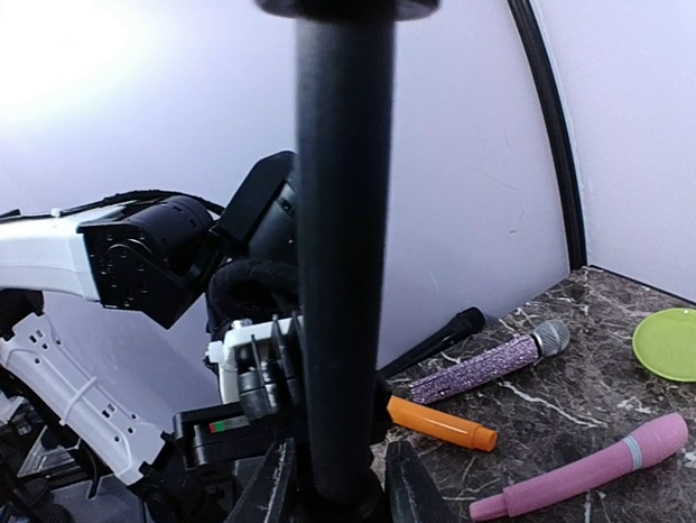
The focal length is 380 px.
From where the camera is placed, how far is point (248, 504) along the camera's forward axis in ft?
0.197

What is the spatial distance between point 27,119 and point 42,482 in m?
0.661

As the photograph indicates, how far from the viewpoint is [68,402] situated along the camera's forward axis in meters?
0.284

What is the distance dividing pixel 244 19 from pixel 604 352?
677mm

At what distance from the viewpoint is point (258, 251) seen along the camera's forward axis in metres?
0.191

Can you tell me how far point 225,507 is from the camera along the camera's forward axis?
0.373 m

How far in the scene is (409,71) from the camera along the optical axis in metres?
0.534

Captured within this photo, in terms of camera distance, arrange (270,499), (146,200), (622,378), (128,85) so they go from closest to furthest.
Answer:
1. (270,499)
2. (146,200)
3. (622,378)
4. (128,85)

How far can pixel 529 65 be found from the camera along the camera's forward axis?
588mm

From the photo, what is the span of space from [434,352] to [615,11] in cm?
62.2

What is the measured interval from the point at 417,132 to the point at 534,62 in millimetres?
281

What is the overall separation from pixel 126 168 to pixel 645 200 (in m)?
0.793

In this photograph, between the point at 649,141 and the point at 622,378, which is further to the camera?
the point at 649,141

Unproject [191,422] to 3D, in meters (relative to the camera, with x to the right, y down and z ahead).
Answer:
(-0.066, 0.068, 0.143)

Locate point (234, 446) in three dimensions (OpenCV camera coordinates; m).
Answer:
(-0.045, 0.074, 0.137)

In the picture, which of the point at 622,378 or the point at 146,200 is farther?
the point at 622,378

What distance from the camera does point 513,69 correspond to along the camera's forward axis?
582 millimetres

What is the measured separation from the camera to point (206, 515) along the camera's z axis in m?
0.346

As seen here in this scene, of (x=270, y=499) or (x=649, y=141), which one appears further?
(x=649, y=141)

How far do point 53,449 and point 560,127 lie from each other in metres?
1.243

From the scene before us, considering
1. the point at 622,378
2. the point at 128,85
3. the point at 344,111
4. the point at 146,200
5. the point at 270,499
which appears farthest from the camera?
the point at 128,85

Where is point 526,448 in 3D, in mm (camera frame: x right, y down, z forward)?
(201, 209, 366)

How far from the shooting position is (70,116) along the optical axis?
0.407 meters
